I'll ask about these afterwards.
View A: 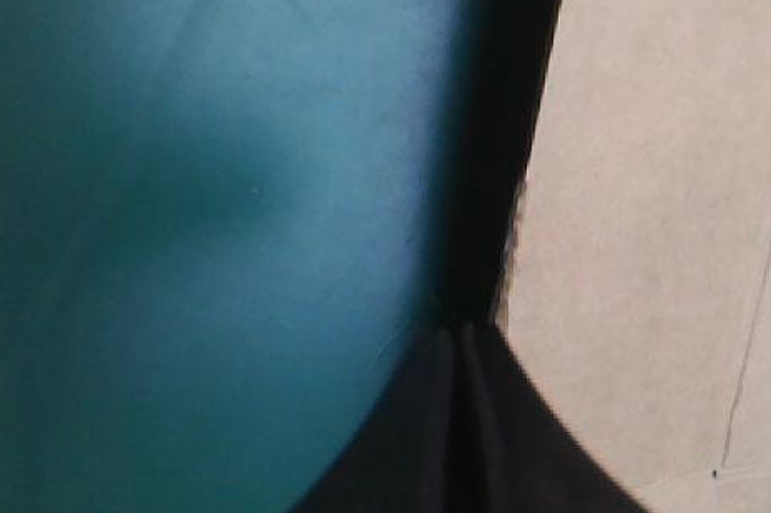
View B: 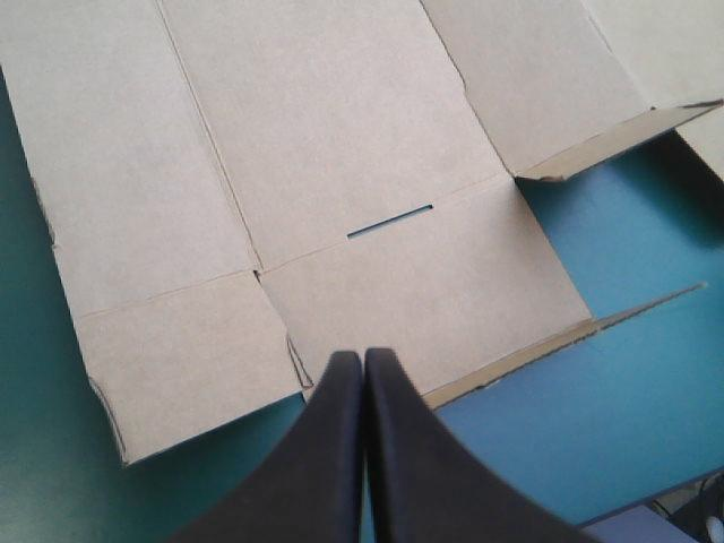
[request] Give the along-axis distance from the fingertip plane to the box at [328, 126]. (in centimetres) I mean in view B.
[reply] Around 25 cm
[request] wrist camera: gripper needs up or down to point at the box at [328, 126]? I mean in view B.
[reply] Up
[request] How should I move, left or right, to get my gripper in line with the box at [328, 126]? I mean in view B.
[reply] Left
